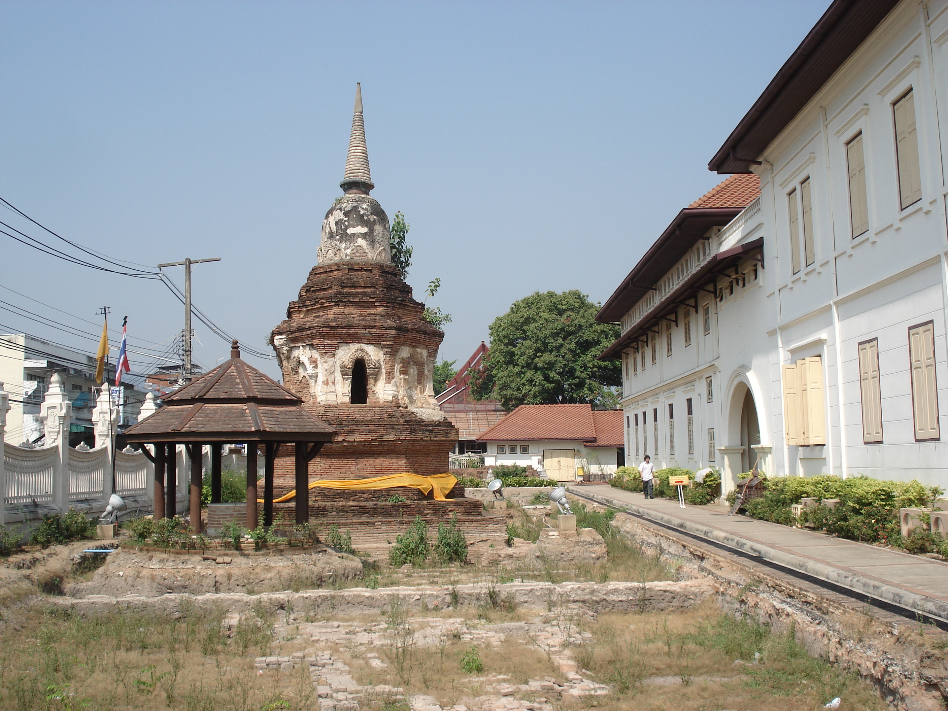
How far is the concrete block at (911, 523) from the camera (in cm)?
985.2
